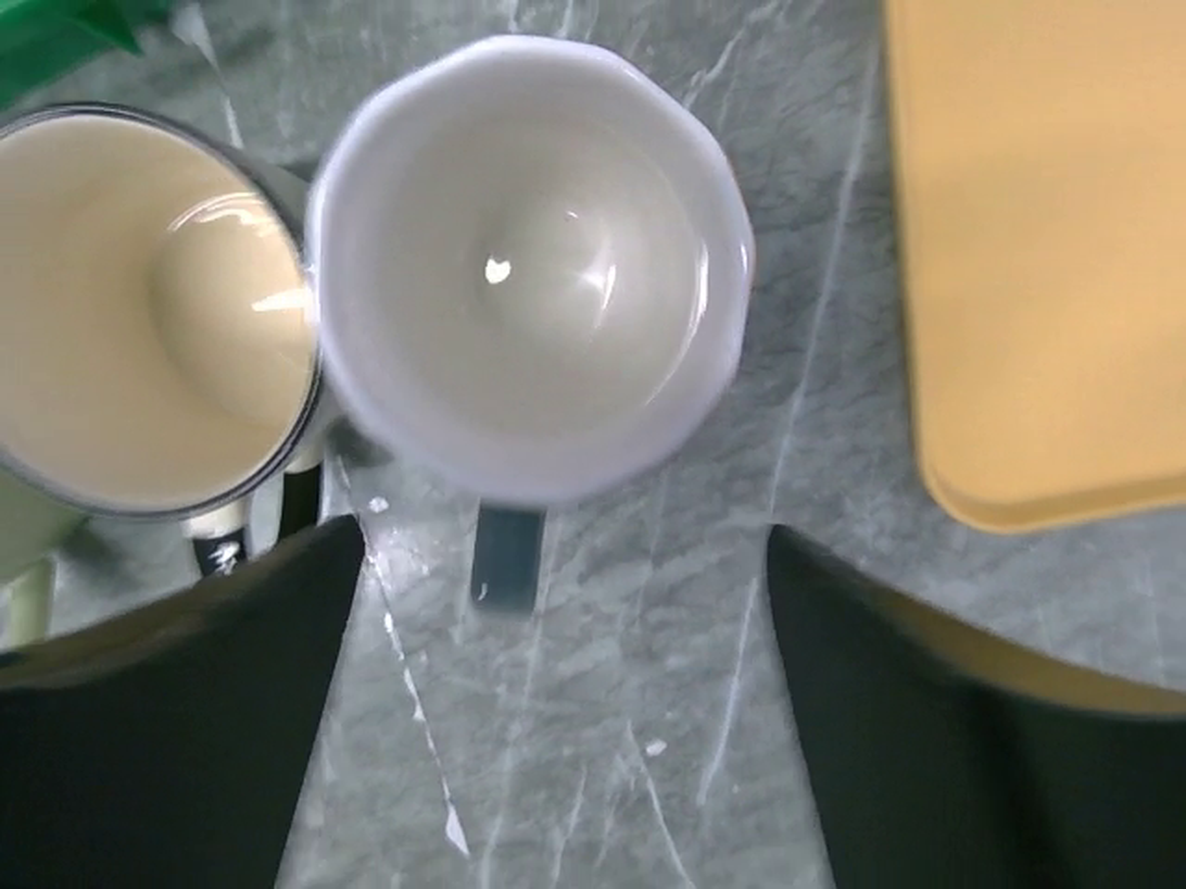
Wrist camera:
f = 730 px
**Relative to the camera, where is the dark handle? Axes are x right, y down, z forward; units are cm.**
(-1.9, 2.3, 15.8)

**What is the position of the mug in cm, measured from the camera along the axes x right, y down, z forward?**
(-1.8, -5.6, 24.0)

